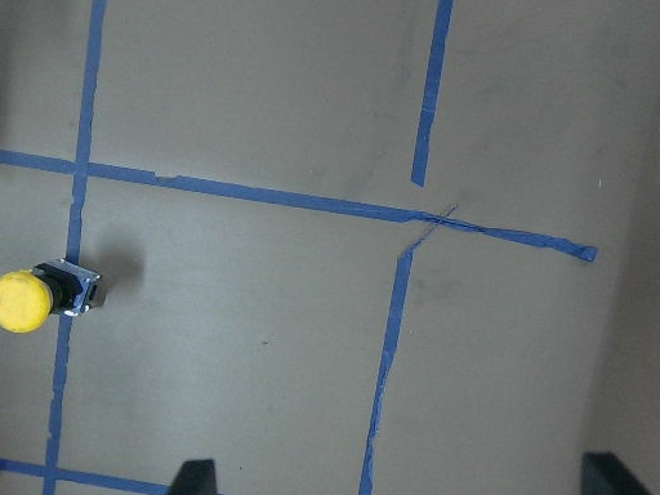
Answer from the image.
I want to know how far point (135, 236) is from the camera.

About 44.5 cm

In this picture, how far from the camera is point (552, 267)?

About 42.9 cm

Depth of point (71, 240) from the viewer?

About 44.8 cm

